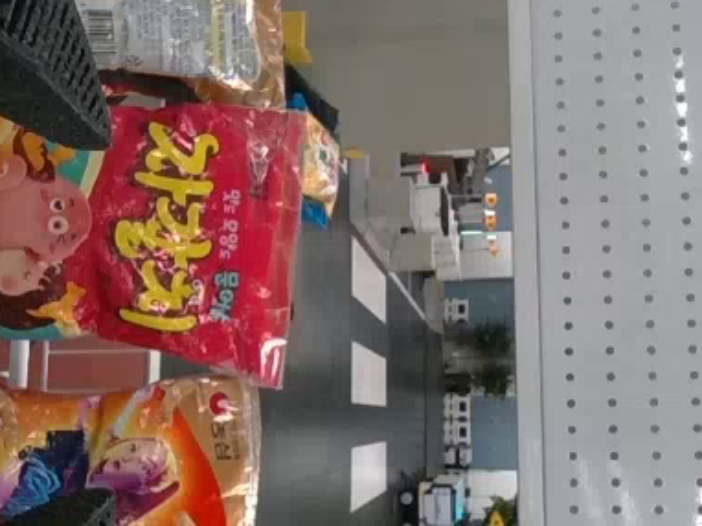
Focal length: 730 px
How much is the distance from the red bag near [193, 238] to the orange bag near [175, 504], in metres? Round it.
=> 0.16 m
How far away does point [680, 151] sit from the point where this was shot, in metres? Round it.
=> 0.45 m
Tell me if the orange bag near [175, 504] is farther away than point [361, 11]. Answer yes or no.
=> no
Let me check the distance from the perforated white panel near [680, 320] to point [282, 103]. Answer in metres. Round it.
=> 0.30 m
Find the distance between the perforated white panel near [680, 320] and the camera. Answer in metres. Round it.
=> 0.43 m
